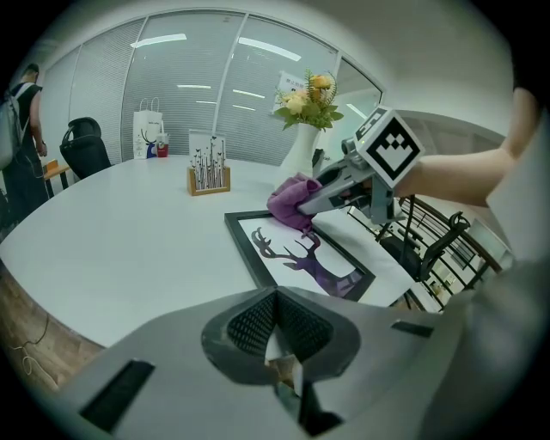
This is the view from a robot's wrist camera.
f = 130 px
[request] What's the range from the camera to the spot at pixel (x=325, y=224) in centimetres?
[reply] Roughly 28.5cm
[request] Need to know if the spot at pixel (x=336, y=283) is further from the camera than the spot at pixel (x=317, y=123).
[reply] Nope
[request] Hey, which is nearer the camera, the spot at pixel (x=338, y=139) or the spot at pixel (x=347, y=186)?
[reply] The spot at pixel (x=347, y=186)
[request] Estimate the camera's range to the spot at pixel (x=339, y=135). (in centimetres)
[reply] Roughly 193.8cm
